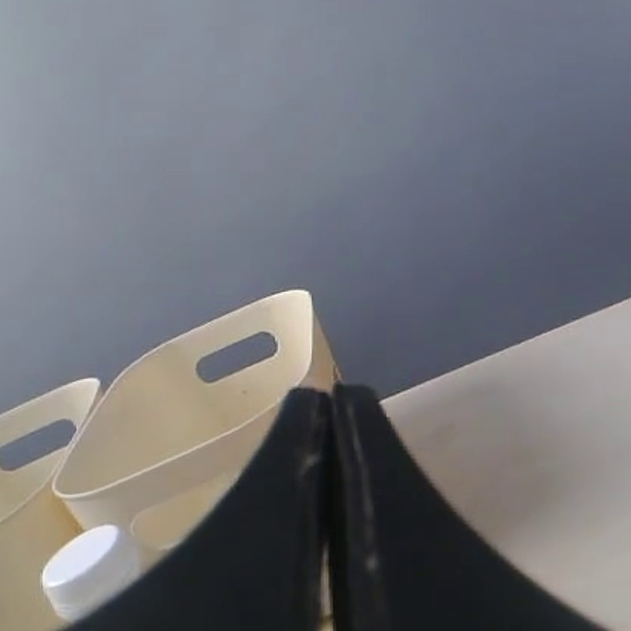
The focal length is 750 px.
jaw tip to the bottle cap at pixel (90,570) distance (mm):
260
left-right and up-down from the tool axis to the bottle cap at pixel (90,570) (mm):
104 left and 179 down
